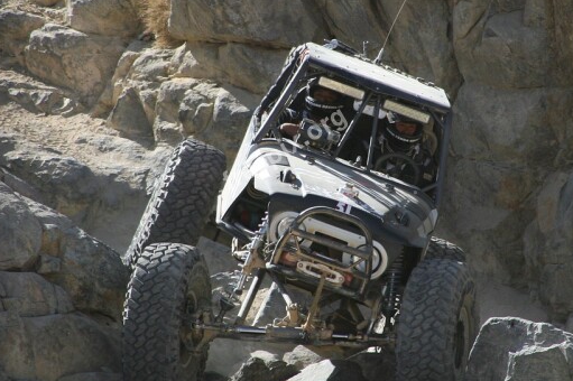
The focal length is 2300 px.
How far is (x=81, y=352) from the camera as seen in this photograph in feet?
57.4

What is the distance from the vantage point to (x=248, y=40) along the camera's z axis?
89.3ft

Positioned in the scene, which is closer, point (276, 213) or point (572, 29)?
point (276, 213)

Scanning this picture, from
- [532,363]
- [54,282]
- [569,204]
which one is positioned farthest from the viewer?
[569,204]

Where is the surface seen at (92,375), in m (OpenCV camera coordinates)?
(-1.43, 1.37, 16.96)

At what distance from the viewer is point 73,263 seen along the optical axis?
728 inches

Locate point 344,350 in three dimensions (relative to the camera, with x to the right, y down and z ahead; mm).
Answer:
(503, 1379, 19873)

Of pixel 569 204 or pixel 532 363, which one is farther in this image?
pixel 569 204

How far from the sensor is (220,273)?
2154cm

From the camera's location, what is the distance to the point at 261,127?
18.8 metres

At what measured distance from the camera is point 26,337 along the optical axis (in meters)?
16.8

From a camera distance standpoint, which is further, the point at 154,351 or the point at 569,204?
the point at 569,204

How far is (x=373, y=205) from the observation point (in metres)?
16.7

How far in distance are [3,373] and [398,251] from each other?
2.92 metres

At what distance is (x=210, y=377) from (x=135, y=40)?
419 inches

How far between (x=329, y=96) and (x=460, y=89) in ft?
24.9

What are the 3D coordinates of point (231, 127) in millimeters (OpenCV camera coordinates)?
(-626, -722, 26258)

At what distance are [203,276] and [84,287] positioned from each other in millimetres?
2029

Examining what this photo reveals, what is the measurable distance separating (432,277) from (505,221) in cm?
1050

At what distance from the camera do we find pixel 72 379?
55.4 feet

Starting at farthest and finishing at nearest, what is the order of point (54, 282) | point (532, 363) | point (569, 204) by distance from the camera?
point (569, 204) → point (54, 282) → point (532, 363)

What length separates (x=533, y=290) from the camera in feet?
84.6

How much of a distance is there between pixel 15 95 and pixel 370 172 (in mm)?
9789
